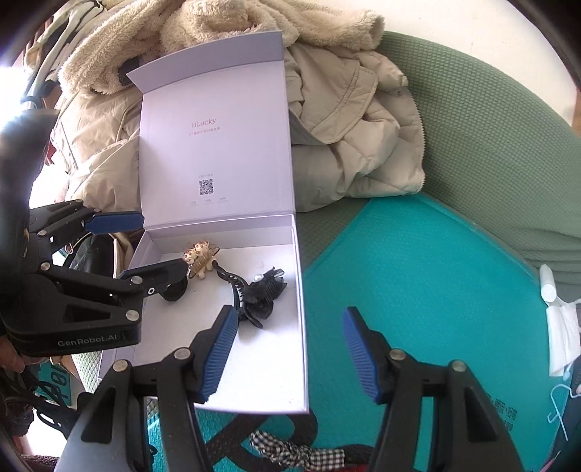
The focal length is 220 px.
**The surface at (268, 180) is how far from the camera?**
10.5 inches

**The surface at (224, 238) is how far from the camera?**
12.1 inches

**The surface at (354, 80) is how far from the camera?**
11.8 inches

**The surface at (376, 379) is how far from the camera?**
2.6 inches

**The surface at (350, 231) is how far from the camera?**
13.1 inches

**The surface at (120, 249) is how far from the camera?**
9.0 inches

